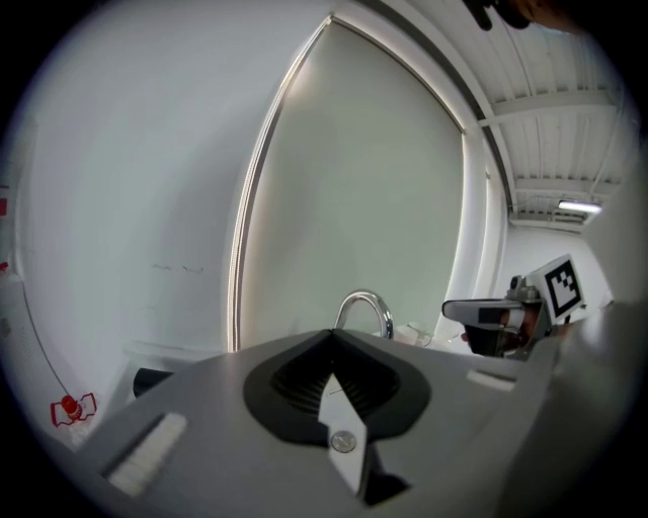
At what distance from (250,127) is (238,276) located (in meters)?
0.376

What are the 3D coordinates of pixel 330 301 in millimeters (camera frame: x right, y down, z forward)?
(18, 160, 540)

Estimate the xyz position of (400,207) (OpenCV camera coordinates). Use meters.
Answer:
(0.335, -0.226, 0.628)

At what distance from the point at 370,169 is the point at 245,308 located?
65.3 centimetres

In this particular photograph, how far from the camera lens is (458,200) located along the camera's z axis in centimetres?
94.0

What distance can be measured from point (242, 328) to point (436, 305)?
1.249 meters

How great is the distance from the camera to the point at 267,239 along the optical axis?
41.9cm

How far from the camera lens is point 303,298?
0.493 m

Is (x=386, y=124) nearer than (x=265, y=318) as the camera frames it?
No

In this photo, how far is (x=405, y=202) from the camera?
2.098 ft

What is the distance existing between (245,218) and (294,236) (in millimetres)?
148

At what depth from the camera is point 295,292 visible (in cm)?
47.8

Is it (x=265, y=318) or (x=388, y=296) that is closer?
(x=265, y=318)

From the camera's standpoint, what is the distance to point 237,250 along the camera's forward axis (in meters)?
0.377

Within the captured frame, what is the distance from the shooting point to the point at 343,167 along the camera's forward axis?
482mm

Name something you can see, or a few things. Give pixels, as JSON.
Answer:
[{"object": "hair dryer", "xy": [152, 381]}]

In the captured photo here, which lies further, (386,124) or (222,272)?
(386,124)

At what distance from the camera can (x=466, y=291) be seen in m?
1.046
